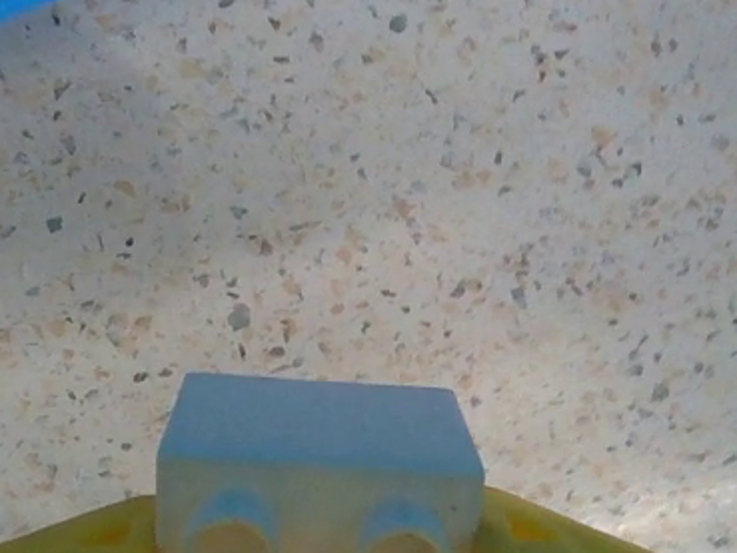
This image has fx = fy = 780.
30 cm — is pixel column 206, row 150 closer than that to the camera? Return a boolean.
True
distance from camera to pixel column 564, row 414?
~16.0 cm.
What is the distance between the camera and pixel column 190, row 444?
~7.8 cm.
Estimate the camera's range to pixel column 660, row 444.
~16.4 cm.
